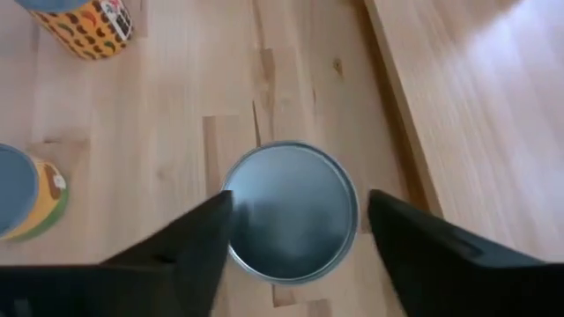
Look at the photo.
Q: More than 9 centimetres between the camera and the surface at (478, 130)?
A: yes
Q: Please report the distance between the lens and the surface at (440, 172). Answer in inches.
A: about 8 inches
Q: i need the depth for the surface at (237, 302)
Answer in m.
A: about 0.21 metres
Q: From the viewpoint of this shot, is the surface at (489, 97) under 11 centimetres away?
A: no
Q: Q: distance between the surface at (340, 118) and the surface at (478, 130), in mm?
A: about 107 millimetres
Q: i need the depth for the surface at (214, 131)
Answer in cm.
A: about 24 centimetres
